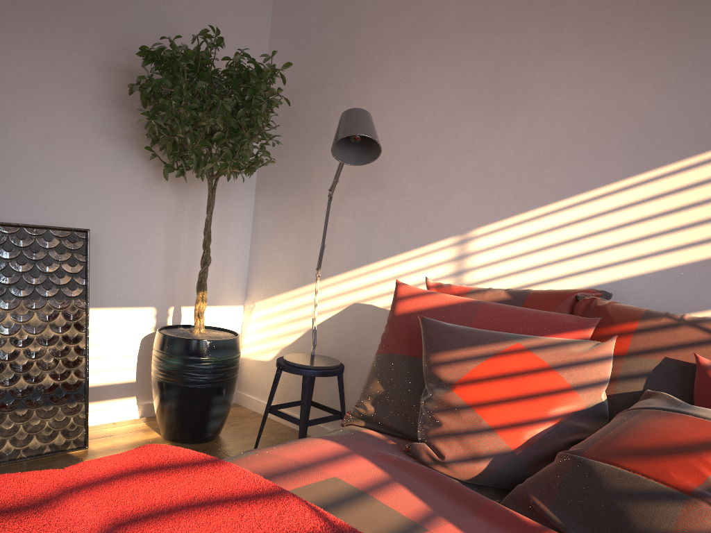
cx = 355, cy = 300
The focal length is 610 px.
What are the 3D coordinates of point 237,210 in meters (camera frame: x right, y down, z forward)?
(-0.70, -0.53, 3.65)

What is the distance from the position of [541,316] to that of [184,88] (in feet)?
6.01

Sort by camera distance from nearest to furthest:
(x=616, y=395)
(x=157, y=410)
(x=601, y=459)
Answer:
(x=601, y=459) → (x=616, y=395) → (x=157, y=410)

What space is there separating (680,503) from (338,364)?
1.92 meters

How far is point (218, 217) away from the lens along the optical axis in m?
3.56

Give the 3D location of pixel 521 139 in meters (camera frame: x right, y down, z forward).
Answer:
(0.69, -0.67, 2.55)

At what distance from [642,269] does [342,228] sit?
1.52 meters

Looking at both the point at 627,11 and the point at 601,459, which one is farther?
the point at 627,11

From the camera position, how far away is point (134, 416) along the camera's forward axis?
3.34m

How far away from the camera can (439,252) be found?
9.28 feet

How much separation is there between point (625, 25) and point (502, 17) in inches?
21.0

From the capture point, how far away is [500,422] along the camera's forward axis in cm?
167

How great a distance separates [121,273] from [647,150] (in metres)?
2.49

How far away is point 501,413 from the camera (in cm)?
168

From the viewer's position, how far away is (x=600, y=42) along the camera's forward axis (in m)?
2.33

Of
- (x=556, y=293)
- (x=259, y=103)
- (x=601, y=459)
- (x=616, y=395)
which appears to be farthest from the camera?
(x=259, y=103)

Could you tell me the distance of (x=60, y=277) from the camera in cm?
277

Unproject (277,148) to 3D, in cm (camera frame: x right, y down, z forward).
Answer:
(-45, -89, 358)

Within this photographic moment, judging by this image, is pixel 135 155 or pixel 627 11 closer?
pixel 627 11

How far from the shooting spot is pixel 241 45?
137 inches

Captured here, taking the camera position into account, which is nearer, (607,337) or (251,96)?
(607,337)

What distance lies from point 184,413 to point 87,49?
5.84 ft

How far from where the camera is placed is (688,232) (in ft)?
7.01
